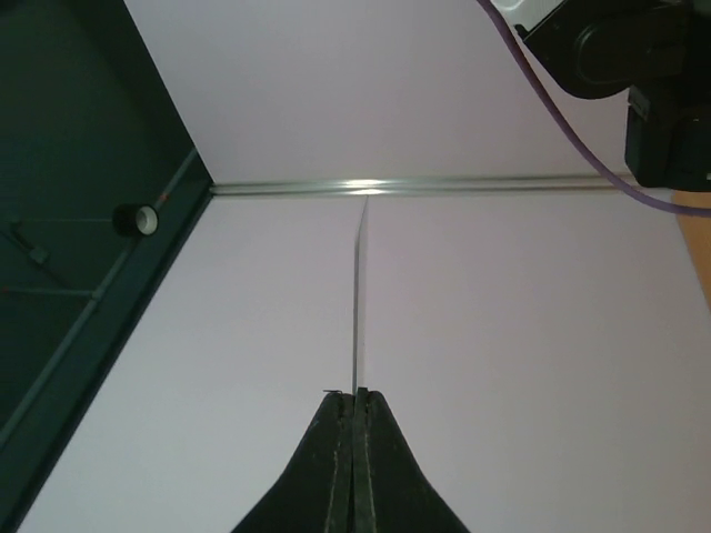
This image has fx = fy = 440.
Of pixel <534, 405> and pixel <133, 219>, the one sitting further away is pixel <133, 219>.
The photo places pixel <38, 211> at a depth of 207.0 cm.
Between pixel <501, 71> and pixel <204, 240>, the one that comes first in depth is pixel <501, 71>.
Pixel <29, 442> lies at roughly 185.3 cm from the camera.
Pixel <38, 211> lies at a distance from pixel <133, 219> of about 47.9 cm.
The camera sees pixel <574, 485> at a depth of 51.7 cm.
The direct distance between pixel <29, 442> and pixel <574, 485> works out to 218.7 cm.
